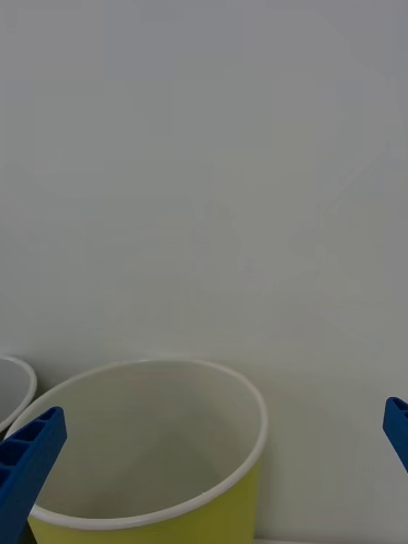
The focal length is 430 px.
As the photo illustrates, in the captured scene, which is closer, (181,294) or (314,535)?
(181,294)

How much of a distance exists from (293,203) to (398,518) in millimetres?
362

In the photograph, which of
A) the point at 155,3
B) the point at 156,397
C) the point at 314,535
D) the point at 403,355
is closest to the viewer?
the point at 155,3

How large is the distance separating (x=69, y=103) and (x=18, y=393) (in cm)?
29.3

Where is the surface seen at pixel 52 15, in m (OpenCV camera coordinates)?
(-0.126, -0.212, 0.369)

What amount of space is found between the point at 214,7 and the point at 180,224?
17.4 centimetres

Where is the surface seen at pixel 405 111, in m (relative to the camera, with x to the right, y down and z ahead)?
(0.158, -0.126, 0.335)

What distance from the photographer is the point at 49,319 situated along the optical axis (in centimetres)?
45.5

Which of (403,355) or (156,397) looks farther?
(156,397)

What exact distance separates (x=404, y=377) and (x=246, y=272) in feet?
0.597

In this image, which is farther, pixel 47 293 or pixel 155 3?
pixel 47 293

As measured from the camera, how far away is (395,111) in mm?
337

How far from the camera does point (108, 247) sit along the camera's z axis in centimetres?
41.8

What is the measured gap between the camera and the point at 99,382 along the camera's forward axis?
1.377 ft

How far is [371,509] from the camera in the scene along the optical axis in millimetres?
447

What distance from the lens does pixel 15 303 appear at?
0.458m

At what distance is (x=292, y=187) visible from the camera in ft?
1.210

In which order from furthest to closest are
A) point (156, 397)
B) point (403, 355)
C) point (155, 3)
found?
point (156, 397), point (403, 355), point (155, 3)

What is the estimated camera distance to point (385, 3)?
0.317 m

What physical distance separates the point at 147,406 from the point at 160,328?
0.083 meters

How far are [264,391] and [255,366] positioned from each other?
0.029 m

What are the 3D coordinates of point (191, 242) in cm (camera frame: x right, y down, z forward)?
(-1.1, -2.6, 40.0)

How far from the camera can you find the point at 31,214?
0.426 metres
